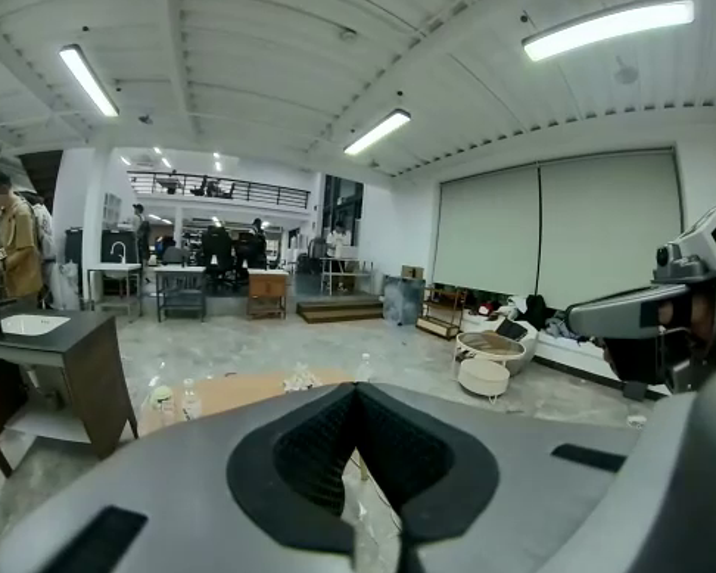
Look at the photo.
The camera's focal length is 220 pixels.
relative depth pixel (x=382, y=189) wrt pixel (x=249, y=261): 0.91 metres
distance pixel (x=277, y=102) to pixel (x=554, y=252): 3.91 metres
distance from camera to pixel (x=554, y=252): 2.29 metres
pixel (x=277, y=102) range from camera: 2.07 metres
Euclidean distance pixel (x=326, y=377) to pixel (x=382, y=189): 4.61 metres
